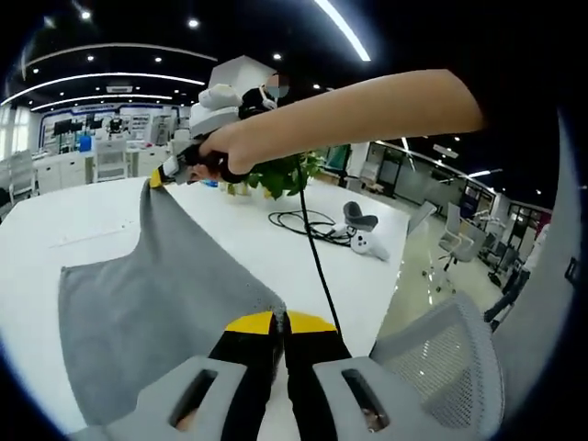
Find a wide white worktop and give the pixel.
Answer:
(73,230)

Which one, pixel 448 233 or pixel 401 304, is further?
pixel 448 233

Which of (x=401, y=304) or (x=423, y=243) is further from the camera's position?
(x=423, y=243)

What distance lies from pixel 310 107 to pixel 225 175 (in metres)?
0.148

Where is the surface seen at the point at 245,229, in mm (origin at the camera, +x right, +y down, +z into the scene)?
(-124, 15, 561)

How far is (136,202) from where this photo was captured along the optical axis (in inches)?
21.23

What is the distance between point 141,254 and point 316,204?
85.2cm

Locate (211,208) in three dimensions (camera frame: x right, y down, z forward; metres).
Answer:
(-0.270, -0.057, 0.651)

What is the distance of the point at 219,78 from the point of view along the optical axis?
2.975 meters

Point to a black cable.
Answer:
(308, 225)

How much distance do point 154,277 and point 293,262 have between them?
12.14 inches

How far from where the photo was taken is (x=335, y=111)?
146mm

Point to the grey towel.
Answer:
(156, 294)

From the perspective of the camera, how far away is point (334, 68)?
273.9cm

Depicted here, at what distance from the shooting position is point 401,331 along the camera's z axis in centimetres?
24.9

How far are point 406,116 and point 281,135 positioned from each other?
11.9 cm

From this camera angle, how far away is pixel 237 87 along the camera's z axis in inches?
108.60

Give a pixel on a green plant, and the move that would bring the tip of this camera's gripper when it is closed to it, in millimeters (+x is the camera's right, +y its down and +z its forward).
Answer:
(289, 173), offset (8, -229, 542)

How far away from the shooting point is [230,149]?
0.207 m

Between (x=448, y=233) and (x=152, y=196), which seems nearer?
(x=152, y=196)

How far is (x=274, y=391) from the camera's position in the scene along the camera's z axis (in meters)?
0.171
